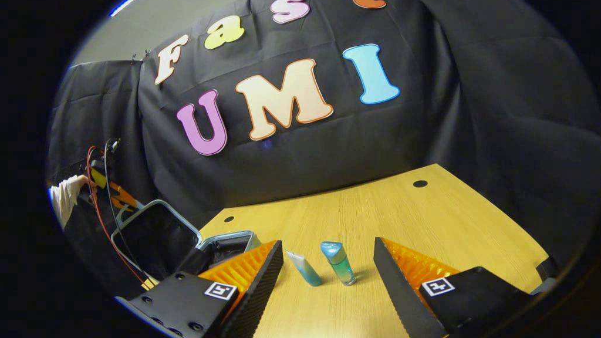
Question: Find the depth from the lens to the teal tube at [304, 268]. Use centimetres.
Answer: about 31.2 cm

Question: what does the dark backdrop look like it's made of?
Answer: It looks like black fabric.

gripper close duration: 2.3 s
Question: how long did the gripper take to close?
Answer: 2.3 s

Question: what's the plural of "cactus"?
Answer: cacti (or cactuses)

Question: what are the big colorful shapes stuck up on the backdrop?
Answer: They are cutout letters in different colors.

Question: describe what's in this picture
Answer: A fisheye view past two gripper fingers shows two small teal containers on a light wood-look table, with dark bins on the left and colorful letters on a black backdrop.

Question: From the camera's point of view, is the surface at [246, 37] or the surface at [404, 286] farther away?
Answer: the surface at [246, 37]

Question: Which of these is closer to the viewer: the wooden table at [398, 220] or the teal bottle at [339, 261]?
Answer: the teal bottle

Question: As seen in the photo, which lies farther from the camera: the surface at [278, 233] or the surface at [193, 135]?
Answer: the surface at [193, 135]

